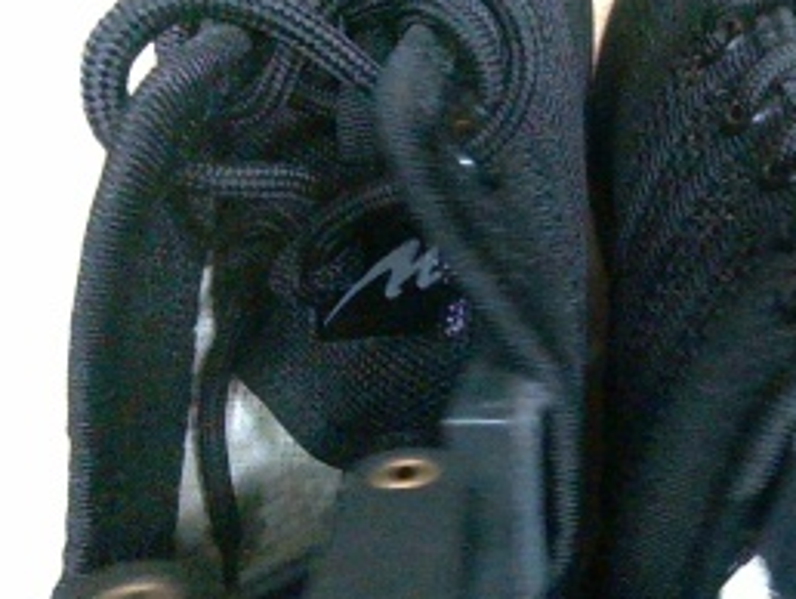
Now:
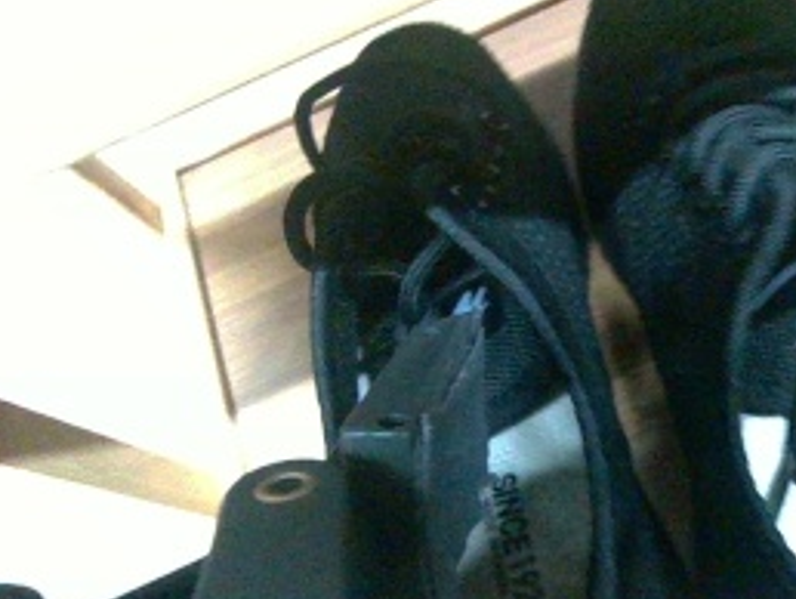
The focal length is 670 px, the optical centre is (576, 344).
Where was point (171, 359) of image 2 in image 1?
out of view
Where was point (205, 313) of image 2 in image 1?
out of view
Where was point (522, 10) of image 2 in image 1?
out of view
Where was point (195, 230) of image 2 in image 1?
out of view
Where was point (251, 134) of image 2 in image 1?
out of view
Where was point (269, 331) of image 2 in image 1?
out of view
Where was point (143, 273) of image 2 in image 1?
out of view
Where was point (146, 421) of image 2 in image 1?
out of view
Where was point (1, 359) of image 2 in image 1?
out of view
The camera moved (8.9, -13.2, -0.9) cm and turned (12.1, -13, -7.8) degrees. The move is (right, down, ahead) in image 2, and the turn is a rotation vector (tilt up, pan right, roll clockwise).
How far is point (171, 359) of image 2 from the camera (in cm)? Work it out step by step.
Match in image 1: out of view, so can't triangulate
Estimated depth ≈ 26.5 cm
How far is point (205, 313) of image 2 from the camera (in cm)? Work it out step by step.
Match in image 1: out of view, so can't triangulate
Estimated depth ≈ 27.1 cm
